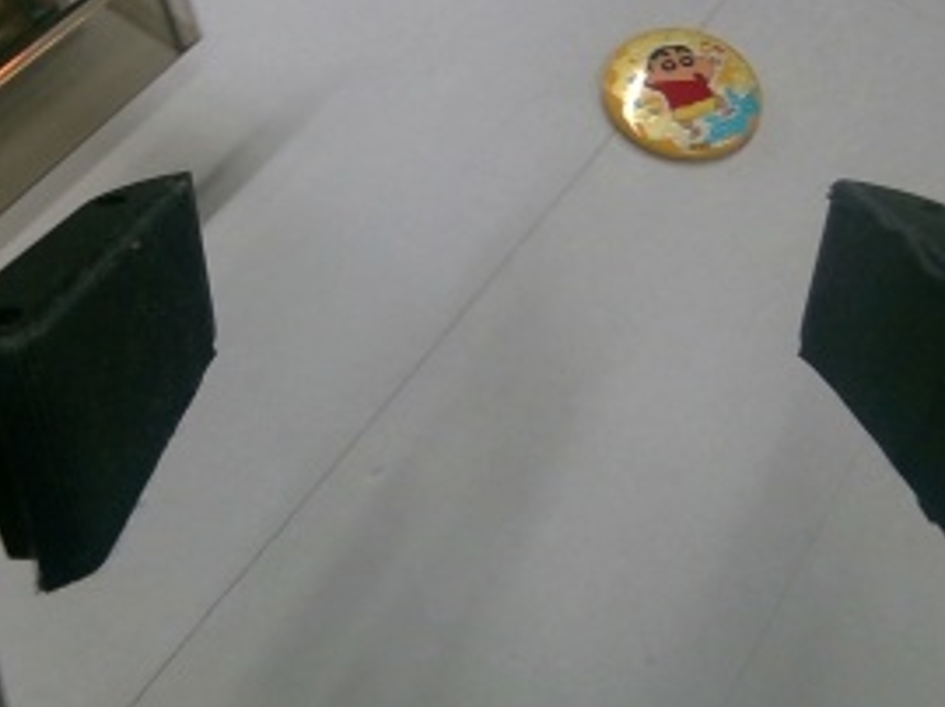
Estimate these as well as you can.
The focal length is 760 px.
Input: How far away from the viewer does the small round pin badge at column 684, row 96 sit?
Options: 209 millimeters | 120 millimeters
Output: 209 millimeters
Input: Could you tell me the width of the small round pin badge at column 684, row 96?
Options: 44 millimeters | 11 millimeters | 17 millimeters | 28 millimeters
Output: 44 millimeters
